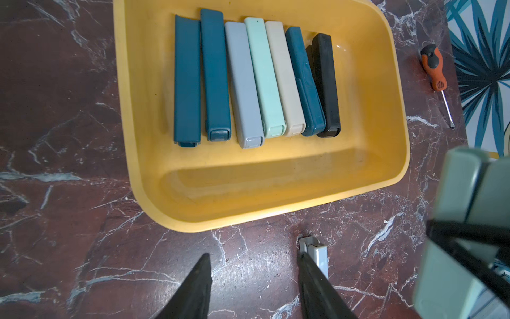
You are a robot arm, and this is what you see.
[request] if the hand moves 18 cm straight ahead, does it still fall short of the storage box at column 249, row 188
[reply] no
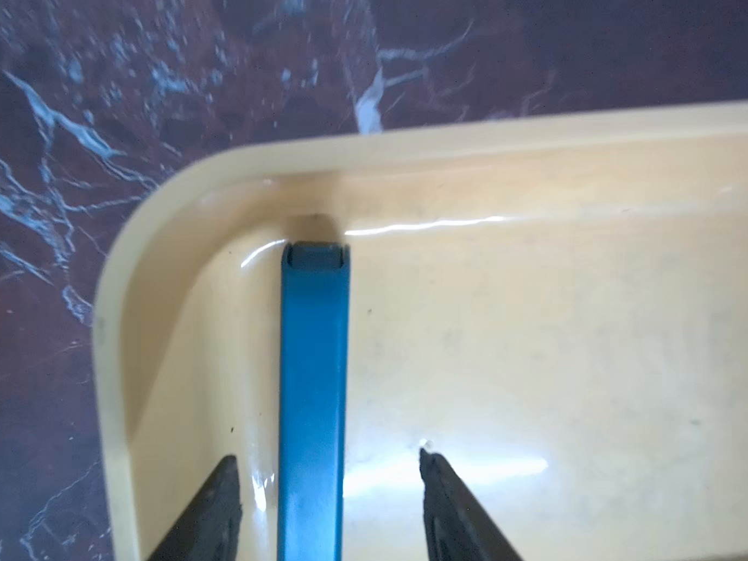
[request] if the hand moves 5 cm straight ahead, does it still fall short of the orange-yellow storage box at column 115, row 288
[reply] no
